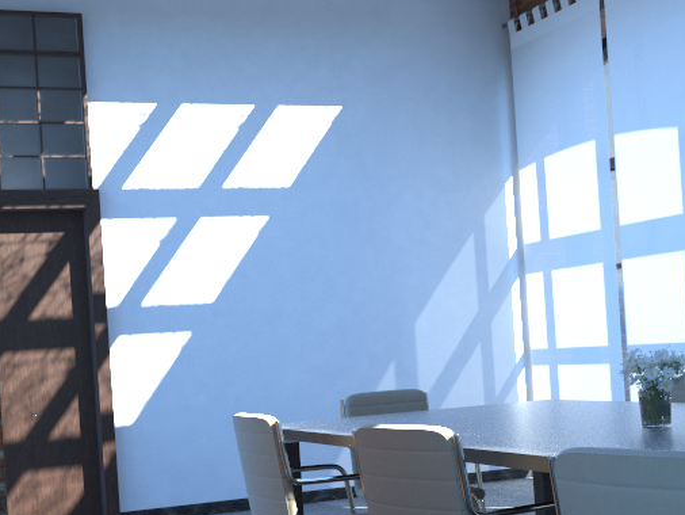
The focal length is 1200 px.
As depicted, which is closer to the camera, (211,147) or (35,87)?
(35,87)

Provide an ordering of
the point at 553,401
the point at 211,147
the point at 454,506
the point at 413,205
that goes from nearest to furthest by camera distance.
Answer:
the point at 454,506 < the point at 553,401 < the point at 211,147 < the point at 413,205

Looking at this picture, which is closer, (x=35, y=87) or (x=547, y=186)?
(x=35, y=87)

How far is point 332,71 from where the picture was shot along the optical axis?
31.4ft

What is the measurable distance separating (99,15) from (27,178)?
4.39 feet

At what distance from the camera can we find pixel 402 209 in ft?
31.9

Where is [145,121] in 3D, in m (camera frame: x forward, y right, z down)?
(8.93, -1.46, -1.00)

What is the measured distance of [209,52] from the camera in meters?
9.18

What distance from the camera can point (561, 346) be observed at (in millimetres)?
9568

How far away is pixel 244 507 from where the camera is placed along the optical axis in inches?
352

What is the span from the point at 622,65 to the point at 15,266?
15.0 feet

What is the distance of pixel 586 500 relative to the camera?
108 inches

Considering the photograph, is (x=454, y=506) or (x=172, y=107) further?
(x=172, y=107)

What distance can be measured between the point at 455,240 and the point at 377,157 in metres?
0.95

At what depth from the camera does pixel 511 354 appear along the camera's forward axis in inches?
394

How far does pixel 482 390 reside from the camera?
9.86m

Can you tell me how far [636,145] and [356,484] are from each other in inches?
139

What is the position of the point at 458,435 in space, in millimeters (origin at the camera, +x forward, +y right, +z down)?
(3680, 357, 549)

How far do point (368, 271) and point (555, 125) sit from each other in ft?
6.08

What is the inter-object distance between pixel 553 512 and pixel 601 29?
4.43m

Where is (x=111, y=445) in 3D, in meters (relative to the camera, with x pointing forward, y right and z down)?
(8.49, -1.66, 1.35)

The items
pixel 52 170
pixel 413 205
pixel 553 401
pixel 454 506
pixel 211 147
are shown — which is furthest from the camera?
pixel 413 205

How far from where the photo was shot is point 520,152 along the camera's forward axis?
33.0 ft
